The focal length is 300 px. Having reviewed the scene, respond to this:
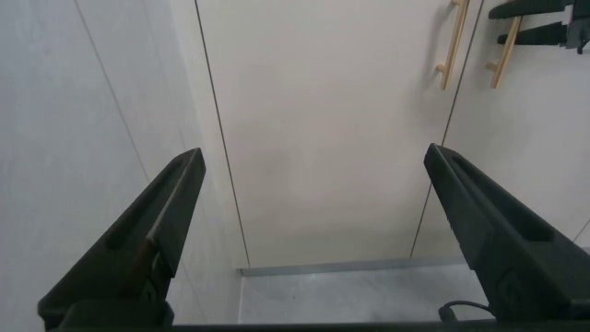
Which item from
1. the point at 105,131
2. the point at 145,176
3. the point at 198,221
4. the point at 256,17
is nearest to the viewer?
the point at 105,131

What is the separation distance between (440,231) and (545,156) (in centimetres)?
26.4

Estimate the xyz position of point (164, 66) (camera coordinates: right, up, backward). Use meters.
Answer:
(-0.146, 0.116, -0.333)

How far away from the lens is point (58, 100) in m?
0.185

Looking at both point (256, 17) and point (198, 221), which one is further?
point (198, 221)

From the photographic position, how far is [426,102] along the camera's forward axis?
0.486 meters

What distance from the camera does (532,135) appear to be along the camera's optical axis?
0.558 metres

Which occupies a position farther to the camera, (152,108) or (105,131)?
(152,108)

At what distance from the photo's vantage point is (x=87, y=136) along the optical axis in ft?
0.686

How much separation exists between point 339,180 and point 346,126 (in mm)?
121

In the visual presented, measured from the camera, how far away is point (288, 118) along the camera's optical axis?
0.471 meters

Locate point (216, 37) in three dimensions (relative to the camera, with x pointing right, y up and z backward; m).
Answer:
(-0.101, 0.171, -0.382)

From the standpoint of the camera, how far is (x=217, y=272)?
0.565 m

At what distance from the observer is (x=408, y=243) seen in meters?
0.721

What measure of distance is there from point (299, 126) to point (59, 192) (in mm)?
344

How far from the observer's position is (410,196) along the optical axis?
62.5 centimetres

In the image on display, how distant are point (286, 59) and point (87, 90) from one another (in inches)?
10.26

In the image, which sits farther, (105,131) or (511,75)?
(511,75)

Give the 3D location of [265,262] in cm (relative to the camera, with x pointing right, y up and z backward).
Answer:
(-7.0, -22.3, -72.4)

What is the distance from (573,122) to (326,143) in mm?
463

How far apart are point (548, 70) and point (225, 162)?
0.547m

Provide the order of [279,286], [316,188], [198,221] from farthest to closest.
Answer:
[279,286], [316,188], [198,221]

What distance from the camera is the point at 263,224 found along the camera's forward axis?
2.073ft
